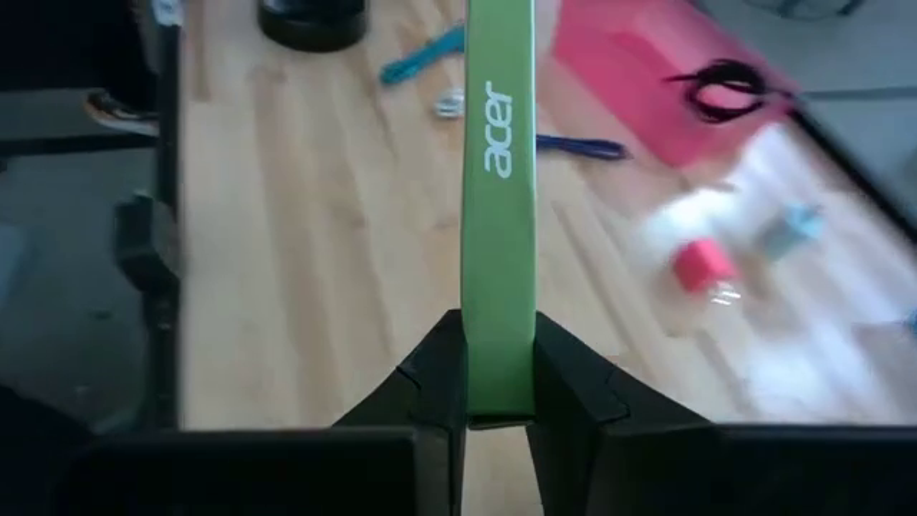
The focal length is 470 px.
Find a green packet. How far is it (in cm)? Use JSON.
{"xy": [497, 184], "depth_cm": 10.0}
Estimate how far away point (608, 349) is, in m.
0.379
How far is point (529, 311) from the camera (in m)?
0.093
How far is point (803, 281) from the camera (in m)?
0.466
